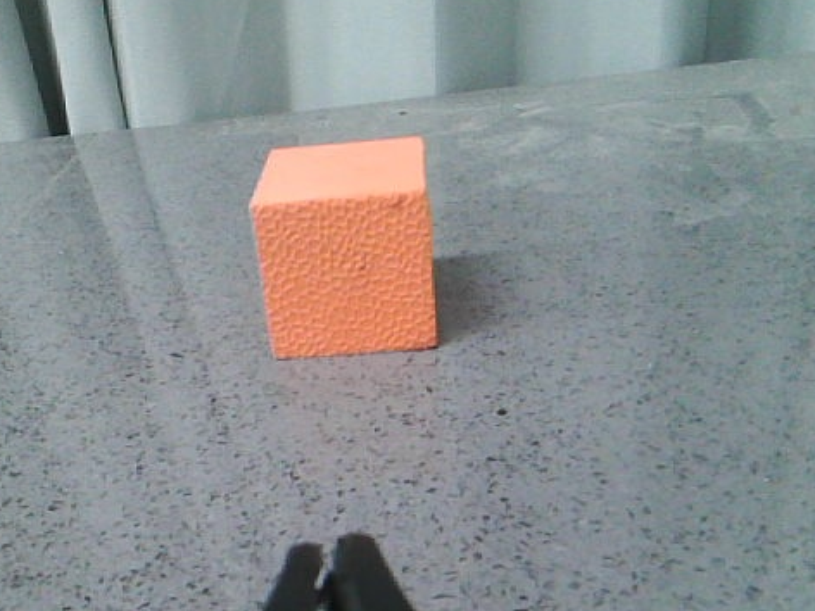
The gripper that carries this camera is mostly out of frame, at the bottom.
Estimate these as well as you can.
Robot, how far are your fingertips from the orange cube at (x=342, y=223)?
0.183 m
